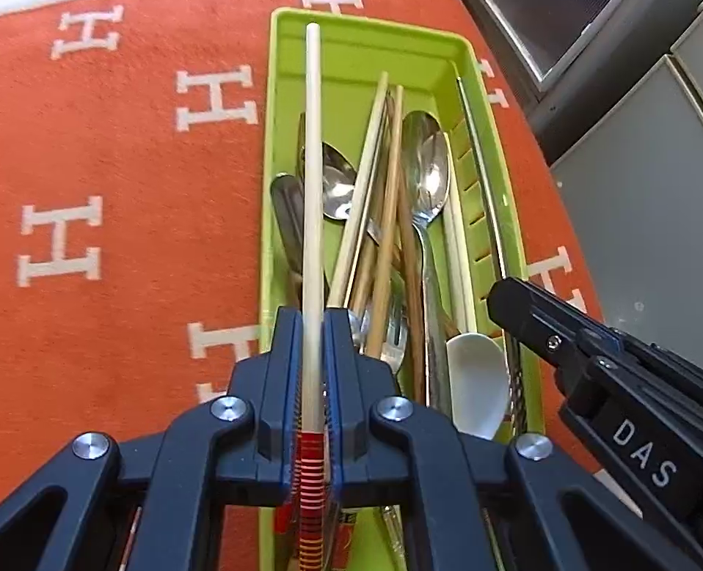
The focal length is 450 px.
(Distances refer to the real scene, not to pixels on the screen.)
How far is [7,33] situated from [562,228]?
1.330 feet

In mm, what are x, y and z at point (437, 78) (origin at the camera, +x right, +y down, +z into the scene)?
(57, -128, 259)

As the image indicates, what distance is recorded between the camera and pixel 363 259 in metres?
0.21

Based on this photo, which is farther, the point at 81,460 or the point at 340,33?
the point at 340,33

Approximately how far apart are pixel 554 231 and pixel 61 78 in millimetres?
326

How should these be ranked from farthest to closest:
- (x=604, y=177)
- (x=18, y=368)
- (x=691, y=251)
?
(x=604, y=177), (x=691, y=251), (x=18, y=368)

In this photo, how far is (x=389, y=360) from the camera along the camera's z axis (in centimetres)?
19.5

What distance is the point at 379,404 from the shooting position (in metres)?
0.09

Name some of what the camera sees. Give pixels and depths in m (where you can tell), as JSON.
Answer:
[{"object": "green utensil tray", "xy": [371, 47], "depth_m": 0.235}, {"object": "pale wooden chopstick", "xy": [311, 146]}, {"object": "white ceramic spoon", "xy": [477, 374], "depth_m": 0.202}]

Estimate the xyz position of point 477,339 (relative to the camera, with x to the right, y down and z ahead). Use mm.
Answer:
(58, 26, 202)

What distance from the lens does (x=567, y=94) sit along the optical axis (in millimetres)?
615

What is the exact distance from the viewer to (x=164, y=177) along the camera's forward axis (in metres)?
0.21

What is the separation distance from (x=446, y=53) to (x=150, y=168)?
18.6 cm

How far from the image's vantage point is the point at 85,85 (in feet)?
0.71

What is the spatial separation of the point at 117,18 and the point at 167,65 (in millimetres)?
63

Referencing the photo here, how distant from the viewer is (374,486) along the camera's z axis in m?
0.07

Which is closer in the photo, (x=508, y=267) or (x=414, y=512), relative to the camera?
(x=414, y=512)

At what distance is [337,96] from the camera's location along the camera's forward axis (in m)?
0.25
